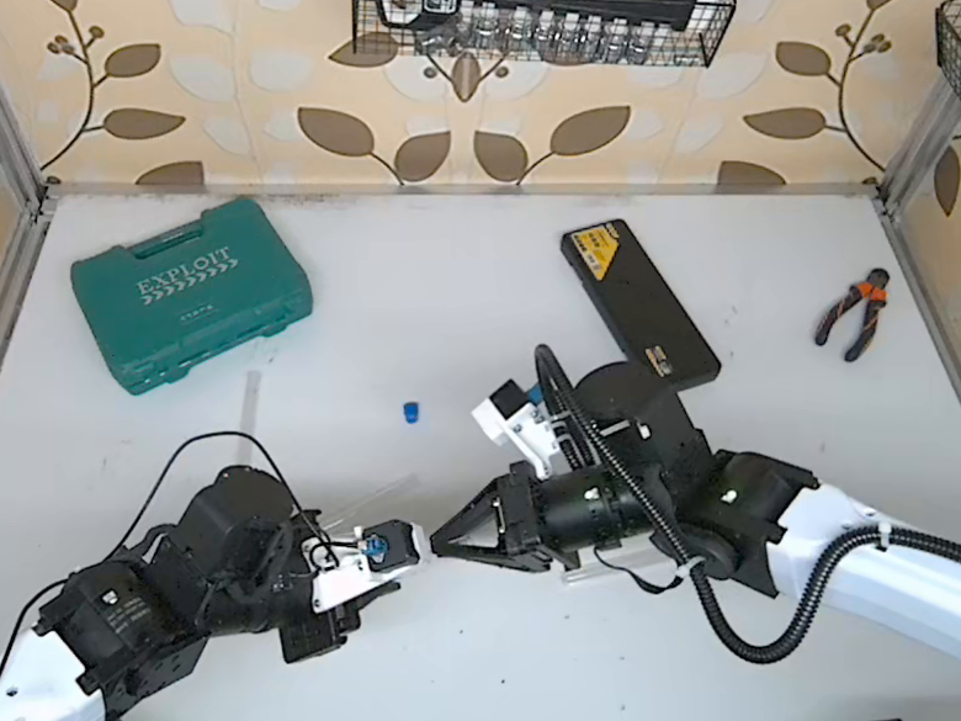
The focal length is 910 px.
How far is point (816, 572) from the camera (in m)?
0.528
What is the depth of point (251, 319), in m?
1.040
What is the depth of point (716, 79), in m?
1.128
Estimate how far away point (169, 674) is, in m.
0.567
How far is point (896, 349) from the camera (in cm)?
107.1
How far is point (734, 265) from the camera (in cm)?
113.0
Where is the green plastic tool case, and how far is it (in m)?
(160, 305), 1.048 m
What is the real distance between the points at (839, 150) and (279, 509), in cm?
95.9
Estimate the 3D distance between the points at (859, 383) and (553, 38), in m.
0.537
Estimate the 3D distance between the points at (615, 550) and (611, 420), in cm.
12.0
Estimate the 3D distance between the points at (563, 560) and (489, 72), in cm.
64.2
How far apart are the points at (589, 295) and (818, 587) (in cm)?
61.1
